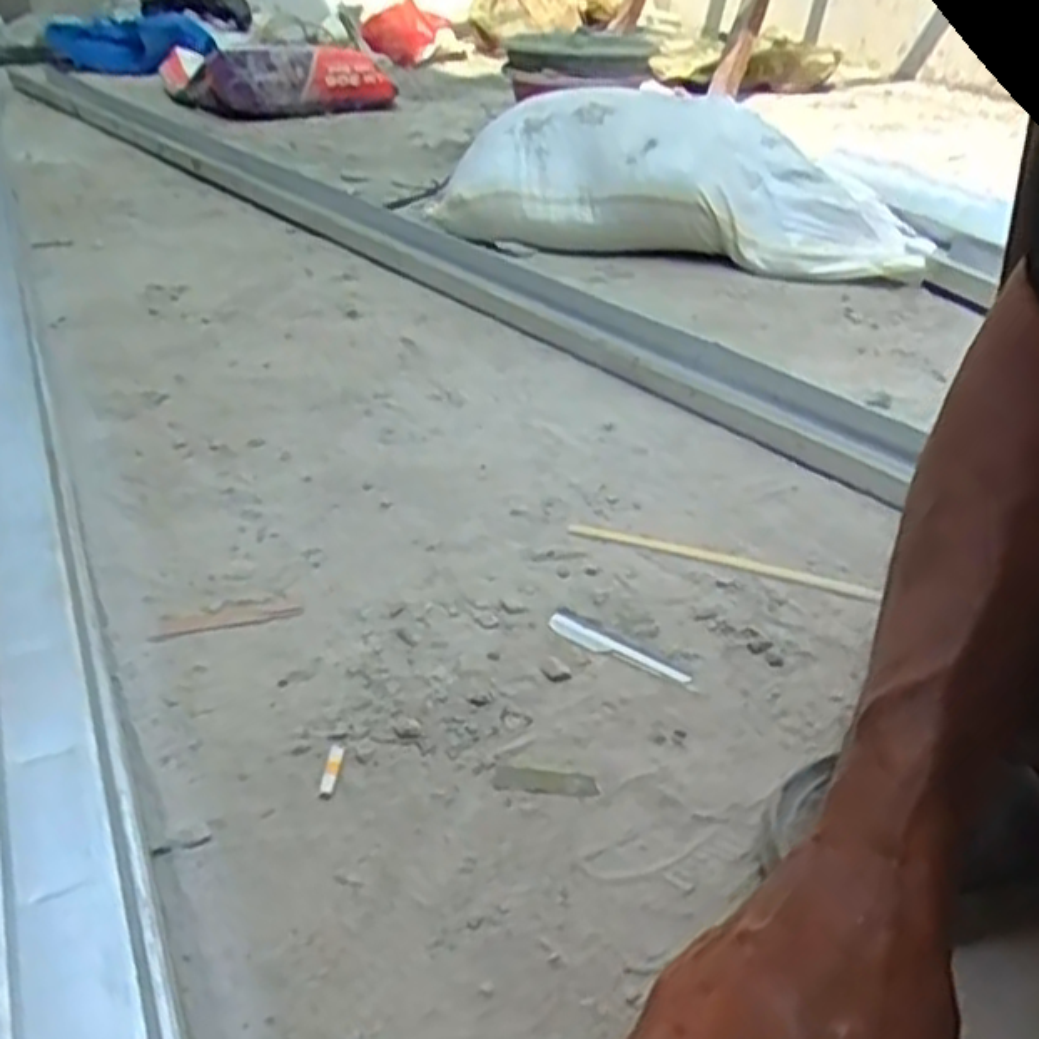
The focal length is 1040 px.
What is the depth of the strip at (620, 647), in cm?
69.4
